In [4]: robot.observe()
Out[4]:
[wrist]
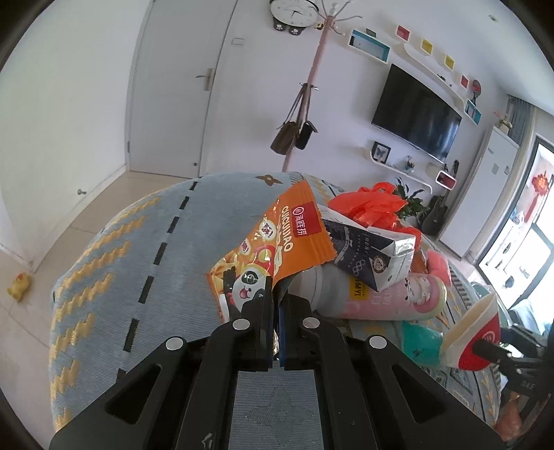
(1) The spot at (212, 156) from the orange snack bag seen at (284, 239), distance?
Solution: About 1.781 metres
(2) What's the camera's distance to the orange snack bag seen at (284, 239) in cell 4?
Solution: About 0.106 metres
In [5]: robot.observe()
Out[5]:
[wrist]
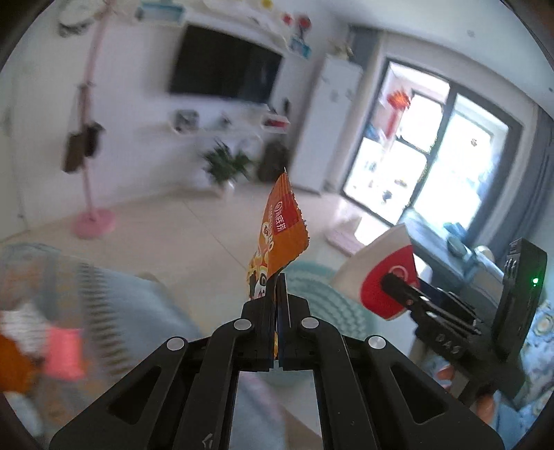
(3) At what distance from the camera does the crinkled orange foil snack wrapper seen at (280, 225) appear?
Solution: About 0.111 metres
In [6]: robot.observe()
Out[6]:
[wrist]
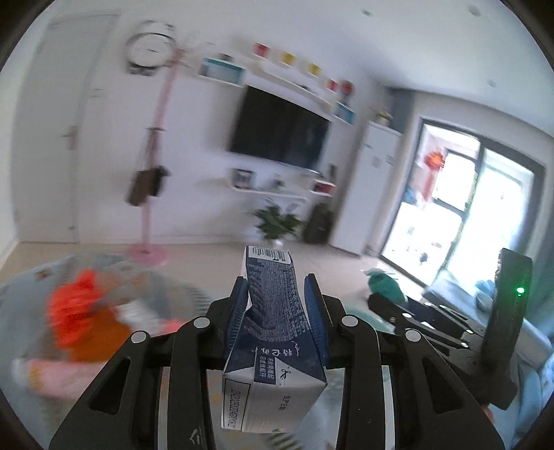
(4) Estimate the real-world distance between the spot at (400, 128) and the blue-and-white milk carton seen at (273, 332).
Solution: About 3.111 metres
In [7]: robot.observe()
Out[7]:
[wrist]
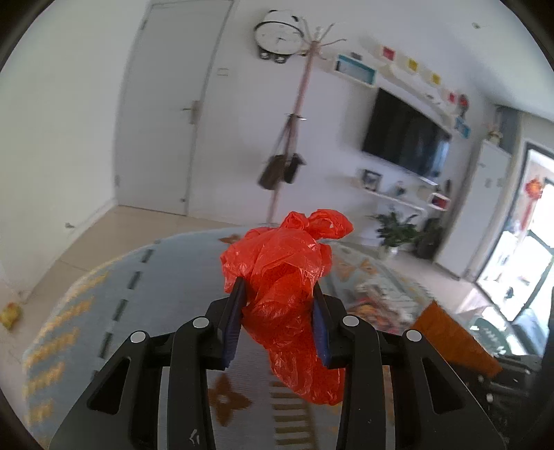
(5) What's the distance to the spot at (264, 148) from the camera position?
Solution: About 1.559 metres
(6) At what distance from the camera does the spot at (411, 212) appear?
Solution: About 1.950 metres
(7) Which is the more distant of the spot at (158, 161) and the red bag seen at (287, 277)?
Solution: The spot at (158, 161)
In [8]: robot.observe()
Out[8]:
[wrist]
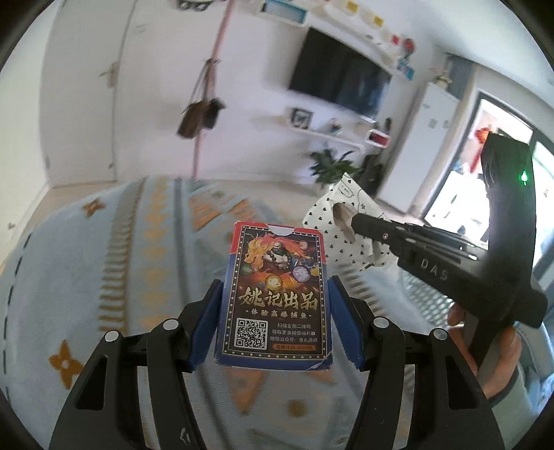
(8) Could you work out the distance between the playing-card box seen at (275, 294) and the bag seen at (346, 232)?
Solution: About 0.101 metres
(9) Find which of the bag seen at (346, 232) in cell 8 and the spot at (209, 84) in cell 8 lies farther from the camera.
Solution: The spot at (209, 84) in cell 8
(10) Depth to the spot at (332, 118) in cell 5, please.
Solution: About 2.082 metres
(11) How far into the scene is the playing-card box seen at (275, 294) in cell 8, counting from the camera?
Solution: About 0.105 metres
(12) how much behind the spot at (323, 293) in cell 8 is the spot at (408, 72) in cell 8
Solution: About 1.439 metres
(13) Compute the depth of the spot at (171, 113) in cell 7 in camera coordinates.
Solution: About 1.341 metres
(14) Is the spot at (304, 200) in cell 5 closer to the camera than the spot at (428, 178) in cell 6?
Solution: Yes
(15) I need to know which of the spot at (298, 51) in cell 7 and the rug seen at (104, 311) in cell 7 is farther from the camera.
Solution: The spot at (298, 51) in cell 7
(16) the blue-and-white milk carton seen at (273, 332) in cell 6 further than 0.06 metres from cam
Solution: Yes
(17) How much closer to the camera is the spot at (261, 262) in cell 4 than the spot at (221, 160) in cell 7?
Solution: 1.459 metres
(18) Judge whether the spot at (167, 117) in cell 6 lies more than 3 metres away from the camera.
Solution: No
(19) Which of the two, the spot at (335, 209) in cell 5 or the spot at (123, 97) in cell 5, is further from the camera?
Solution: The spot at (335, 209) in cell 5
